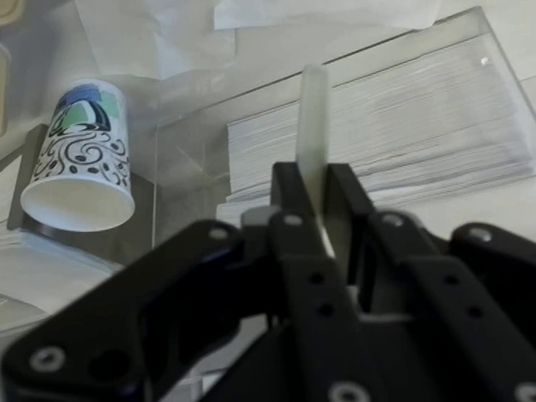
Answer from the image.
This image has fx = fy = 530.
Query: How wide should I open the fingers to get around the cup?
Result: 7.3 cm
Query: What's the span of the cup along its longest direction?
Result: 12.2 cm
